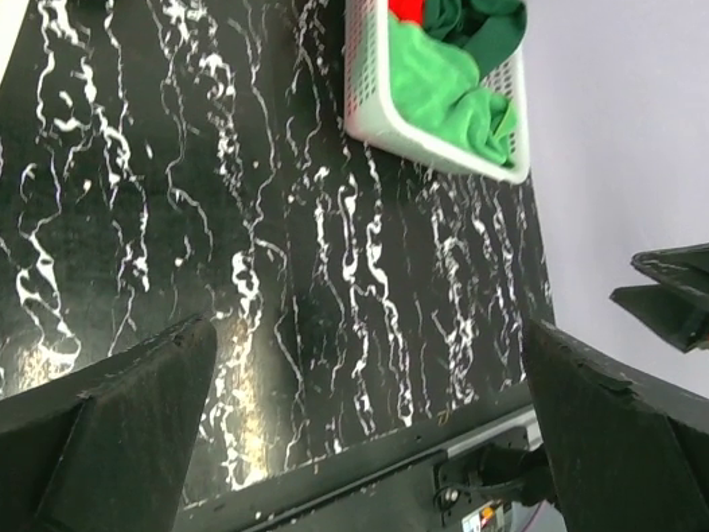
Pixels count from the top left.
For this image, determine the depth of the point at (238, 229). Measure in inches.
19.2 inches.
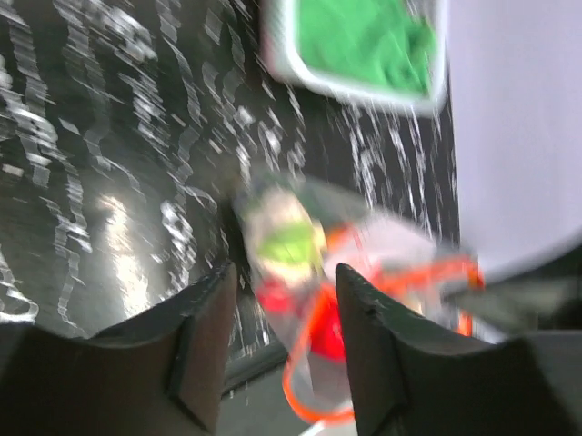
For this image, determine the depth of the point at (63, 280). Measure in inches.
12.9 inches.
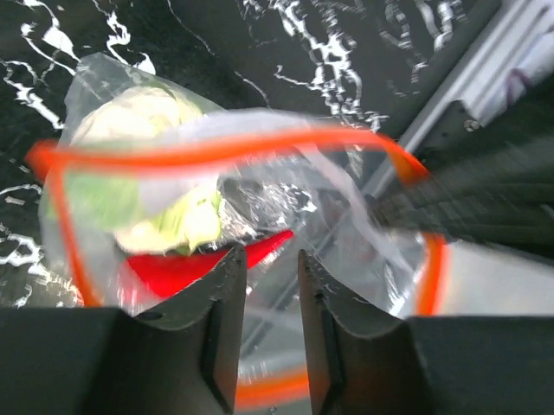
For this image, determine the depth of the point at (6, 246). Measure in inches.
9.8 inches.
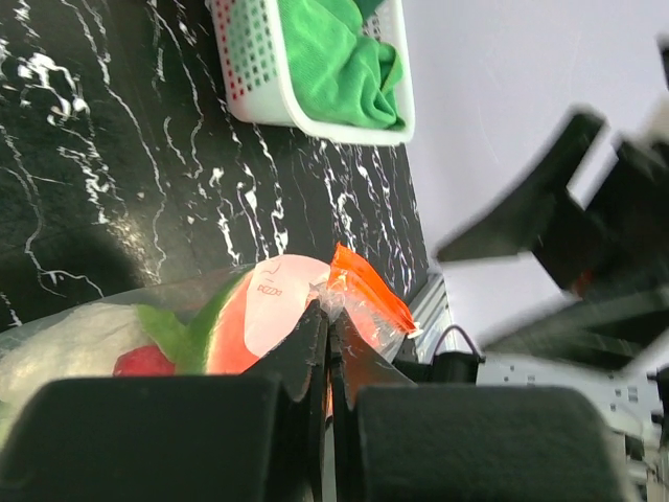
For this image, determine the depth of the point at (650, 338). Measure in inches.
7.8 inches.
